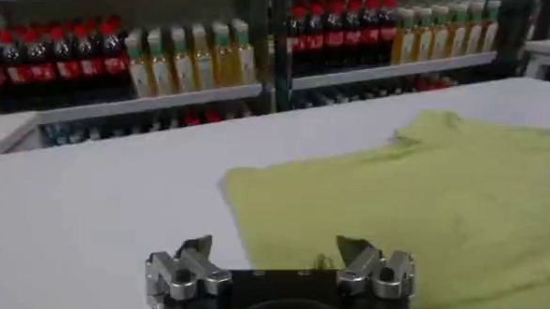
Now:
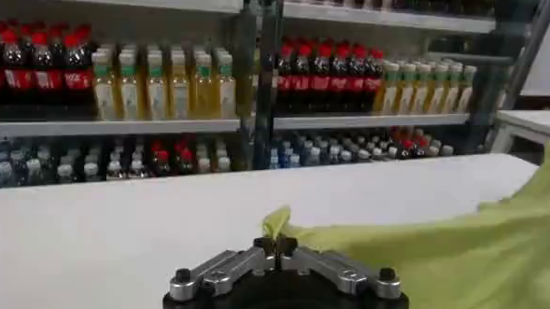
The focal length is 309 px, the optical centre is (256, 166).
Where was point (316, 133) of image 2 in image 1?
[336, 90]
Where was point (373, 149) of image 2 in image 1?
hidden
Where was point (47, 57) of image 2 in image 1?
[88, 47]
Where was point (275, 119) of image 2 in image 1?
[294, 80]
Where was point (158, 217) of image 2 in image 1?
[194, 149]
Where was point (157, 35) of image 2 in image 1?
[178, 16]
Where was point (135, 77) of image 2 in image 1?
[164, 56]
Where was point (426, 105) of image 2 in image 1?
[447, 49]
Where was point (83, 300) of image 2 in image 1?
[147, 198]
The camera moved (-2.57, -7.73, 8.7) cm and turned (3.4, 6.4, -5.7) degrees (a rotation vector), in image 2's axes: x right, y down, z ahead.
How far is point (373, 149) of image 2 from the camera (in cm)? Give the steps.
In image 1: hidden, so can't triangulate
Estimated depth ≈ 128.3 cm
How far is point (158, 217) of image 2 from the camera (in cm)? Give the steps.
In image 1: (194, 149)
Lens distortion: small
Corrected for the turn = (194, 149) rotated by (-3.4, -6.4, 5.7) degrees = (158, 159)
Parallax in y = 159 - 217 = -58 px
Pixels from centre = 159 - 166 = -7 px
Depth = (focal length * move down - pixels from centre * move ahead) / parallax = (309 * (-7.73) - (-7) * 8.7) / (-58) = (-2388.57 - (-60.9)) / (-58) = -2327.67 / (-58) = 40.1 cm
